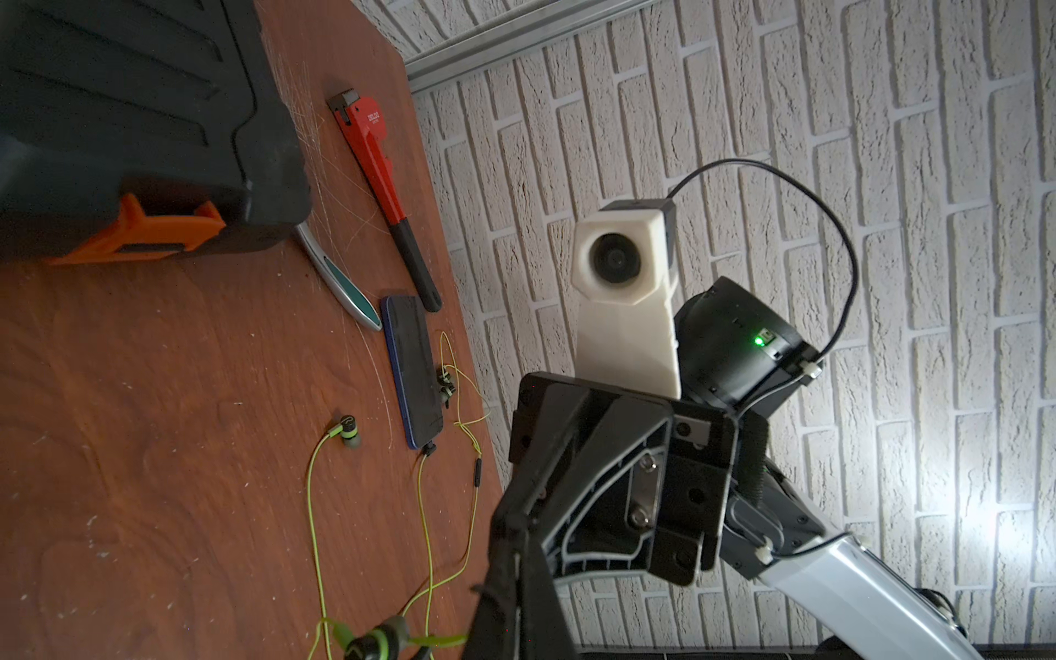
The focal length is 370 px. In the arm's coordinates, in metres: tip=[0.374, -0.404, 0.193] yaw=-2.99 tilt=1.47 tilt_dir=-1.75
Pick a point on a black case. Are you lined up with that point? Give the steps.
Black case: at (141, 104)
Spot straight below the gripper: (68, 598)
Error right in the picture ≈ -0.101 m (as if seen from straight overhead; perspective puts the point's pixel right of the landing spot)
Error up in the picture ≈ 0.103 m
Picture right, in the arm's axes = (cos(yaw), sin(yaw)) = (cos(-2.99), sin(-2.99)) = (-0.989, -0.151)
Picture up, in the arm's axes = (-sin(yaw), cos(yaw)) = (0.151, -0.989)
Move = error right × picture right + error up × picture up = -0.101 × (-0.989, -0.151) + 0.103 × (0.151, -0.989) = (0.115, -0.087) m
Target = tip + move = (0.374, -0.404) + (0.115, -0.087) = (0.489, -0.491) m
Distance to move = √(0.115² + (-0.087)²) = 0.144 m
Lined up (within 0.02 m)? 0.144 ≥ 0.02, so no
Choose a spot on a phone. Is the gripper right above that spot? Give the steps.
Phone: at (405, 326)
Spot straight below the gripper: (68, 598)
Error right in the picture ≈ 0.114 m
Error up in the picture ≈ 0.236 m
Picture right, in the arm's axes = (cos(yaw), sin(yaw)) = (cos(-2.99), sin(-2.99)) = (-0.989, -0.151)
Picture up, in the arm's axes = (-sin(yaw), cos(yaw)) = (0.151, -0.989)
Move = error right × picture right + error up × picture up = 0.114 × (-0.989, -0.151) + 0.236 × (0.151, -0.989) = (-0.077, -0.251) m
Target = tip + move = (0.374, -0.404) + (-0.077, -0.251) = (0.297, -0.655) m
Distance to move = √((-0.077)² + (-0.251)²) = 0.263 m
Lined up (within 0.02 m)? 0.263 ≥ 0.02, so no
